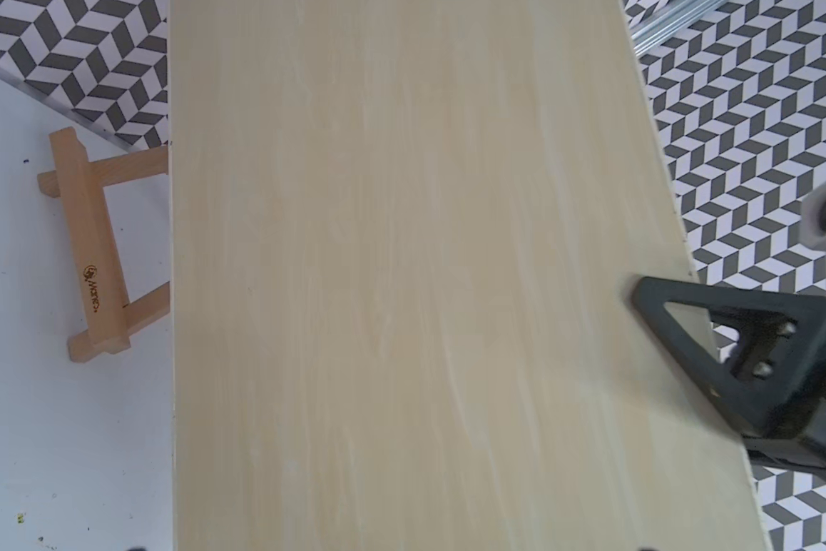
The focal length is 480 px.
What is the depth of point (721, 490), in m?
0.223
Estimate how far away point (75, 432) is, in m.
0.384
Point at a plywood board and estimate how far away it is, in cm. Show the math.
Position in the image: (444, 434)
Edges: (175, 375), (682, 238)
Size in pixels = √((682 - 175)² + (375 - 238)²) = 525 px
True size ≈ 29.0 cm
Depth = focal length × true size / size in pixels = 480 × 29.0 / 525 = 26.5 cm
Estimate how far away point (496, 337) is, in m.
0.258
